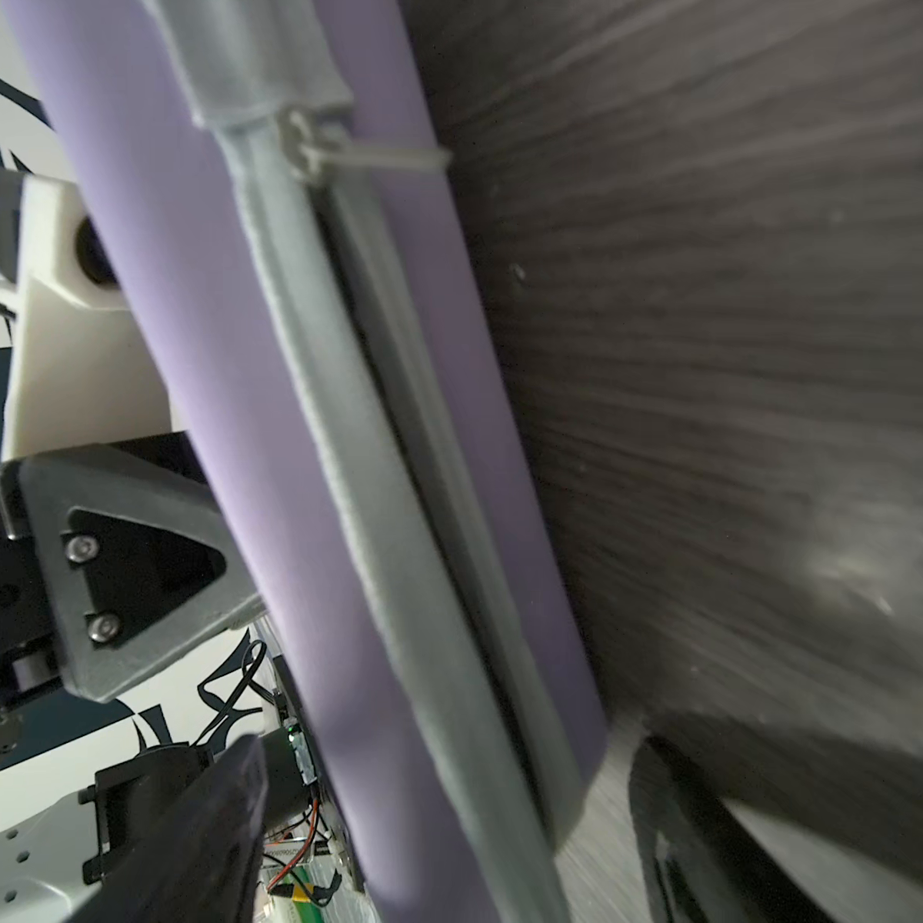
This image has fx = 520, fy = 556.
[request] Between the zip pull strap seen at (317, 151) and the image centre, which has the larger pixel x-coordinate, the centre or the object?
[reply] The centre.
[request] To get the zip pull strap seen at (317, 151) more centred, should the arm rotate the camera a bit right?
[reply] No.
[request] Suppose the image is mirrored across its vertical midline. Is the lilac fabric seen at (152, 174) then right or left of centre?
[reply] Right.
